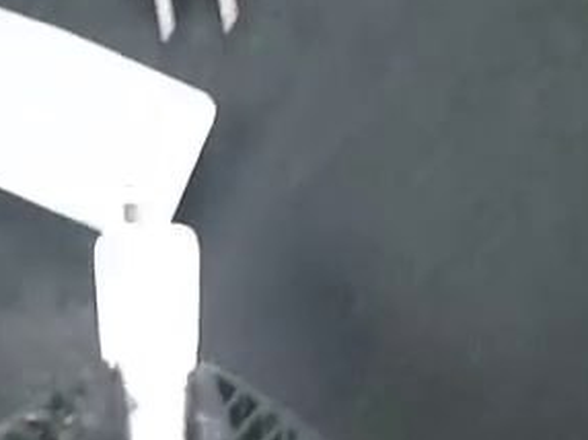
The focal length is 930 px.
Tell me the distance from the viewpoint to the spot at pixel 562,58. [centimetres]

21.2

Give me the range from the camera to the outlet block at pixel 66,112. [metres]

0.169

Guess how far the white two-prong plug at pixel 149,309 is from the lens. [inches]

5.4

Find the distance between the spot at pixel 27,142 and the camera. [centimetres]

16.7

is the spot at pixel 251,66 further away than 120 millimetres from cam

Yes

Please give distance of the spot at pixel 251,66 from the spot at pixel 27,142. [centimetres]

5.2

